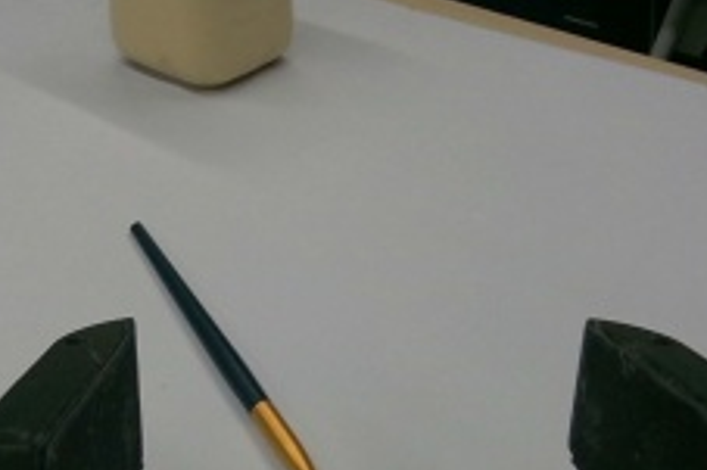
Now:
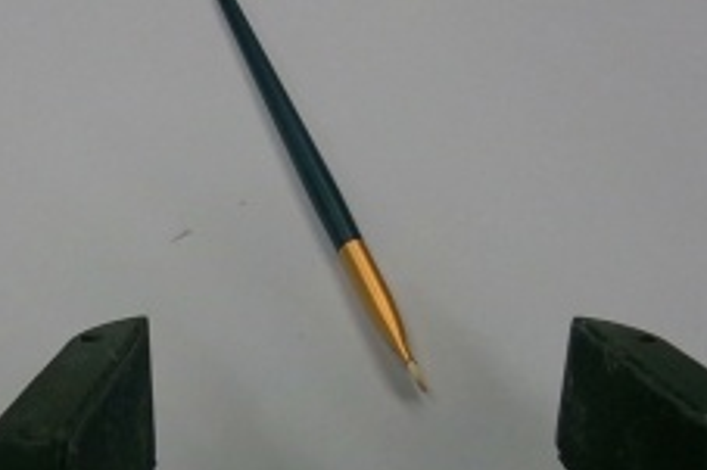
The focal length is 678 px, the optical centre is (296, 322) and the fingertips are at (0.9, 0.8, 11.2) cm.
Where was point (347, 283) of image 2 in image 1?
[259, 437]
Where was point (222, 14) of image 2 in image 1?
[137, 244]
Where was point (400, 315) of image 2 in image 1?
[309, 457]
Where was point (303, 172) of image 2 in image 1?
[212, 352]
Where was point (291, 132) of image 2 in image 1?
[200, 323]
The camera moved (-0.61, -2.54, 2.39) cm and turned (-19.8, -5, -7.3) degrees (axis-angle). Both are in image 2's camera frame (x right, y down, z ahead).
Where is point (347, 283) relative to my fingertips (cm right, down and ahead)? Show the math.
In image 1: (259, 437)
Lens distortion: small
With the camera's turn undone = (259, 437) rotated by (19.8, 5, 7.3) degrees = (319, 199)
Disparity in y = 199 - 283 = -84 px
Pixels from centre = 199 - 322 = -123 px
Depth = (focal length * move down - pixels from centre * move ahead) / disparity = (678 * (-2.54) - (-123) * 2.39) / (-84) = (-1722.12 - (-293.97)) / (-84) = -1428.15 / (-84) = 17.0 cm
Right of the camera = (x - centre x) * depth / focal length = (347 - 296) * 17.0 / 678 = 1.3 cm
Down from the camera = (y - centre y) * depth / focal length = (283 - 322) * 17.0 / 678 = -1.0 cm
Offset = (right, down, depth) - fingertips = (1.3, -1.0, 17.0) - (0.9, 0.8, 11.2) = (0.4, -1.8, 5.8) cm
Would the fingertips close on that exact spot? no
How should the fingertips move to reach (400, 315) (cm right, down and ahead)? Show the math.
In image 1: (309, 457)
Lens distortion: small
With the camera's turn undone = (309, 457) rotated by (19.8, 5, 7.3) degrees = (366, 225)
Disparity in y = 225 - 315 = -90 px
Pixels from centre = 225 - 322 = -97 px
Depth = (focal length * move down - pixels from centre * move ahead) / disparity = (678 * (-2.54) - (-97) * 2.39) / (-90) = (-1722.12 - (-231.83)) / (-90) = -1490.29 / (-90) = 16.6 cm
Right of the camera = (x - centre x) * depth / focal length = (400 - 296) * 16.6 / 678 = 2.5 cm
Down from the camera = (y - centre y) * depth / focal length = (315 - 322) * 16.6 / 678 = -0.2 cm
Offset = (right, down, depth) - fingertips = (2.5, -0.2, 16.6) - (0.9, 0.8, 11.2) = (1.6, -1.0, 5.4) cm
Would the fingertips close on that exact spot? no
